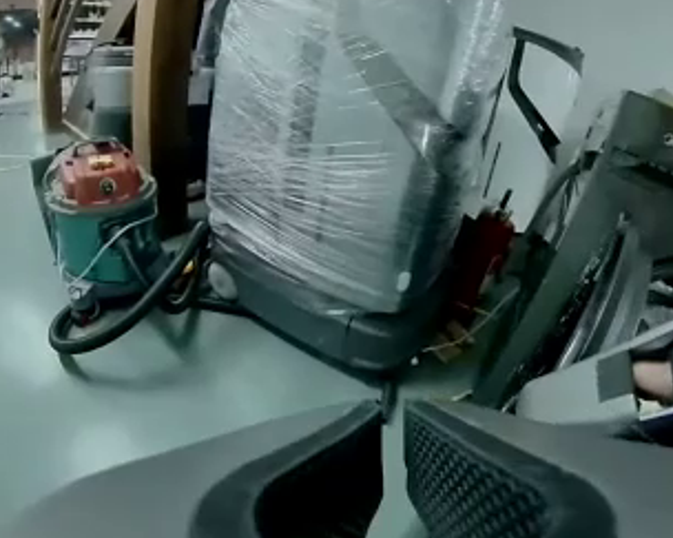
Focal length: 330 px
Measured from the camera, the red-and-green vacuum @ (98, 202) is 78.3 cm away.
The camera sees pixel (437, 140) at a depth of 60.7 cm.
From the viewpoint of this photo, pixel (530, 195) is 123.8 cm away.
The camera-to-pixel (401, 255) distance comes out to 72.6 cm.
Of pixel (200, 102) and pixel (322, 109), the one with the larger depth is pixel (200, 102).
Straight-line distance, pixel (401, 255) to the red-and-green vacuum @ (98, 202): 78.6 cm.
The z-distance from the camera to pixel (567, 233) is 48.7 cm.
